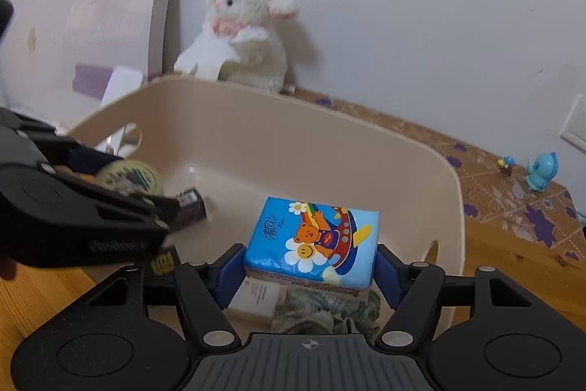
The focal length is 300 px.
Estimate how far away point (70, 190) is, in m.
0.09
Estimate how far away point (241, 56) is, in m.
0.37
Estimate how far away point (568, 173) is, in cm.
42.3
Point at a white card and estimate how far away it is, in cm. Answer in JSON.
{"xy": [257, 295], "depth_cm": 22.9}
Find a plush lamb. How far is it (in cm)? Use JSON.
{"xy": [247, 30], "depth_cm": 40.5}
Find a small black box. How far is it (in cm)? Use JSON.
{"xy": [191, 206], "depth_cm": 28.2}
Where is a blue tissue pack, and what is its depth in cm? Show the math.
Location: (312, 239)
Edges: (250, 240), (374, 257)
Size in pixels = sqrt((374 - 250)**2 + (257 - 240)**2) = 125 px
True size ~ 5.6 cm
Depth = focal length * true size / size in pixels = 300 * 5.6 / 125 = 13.4 cm
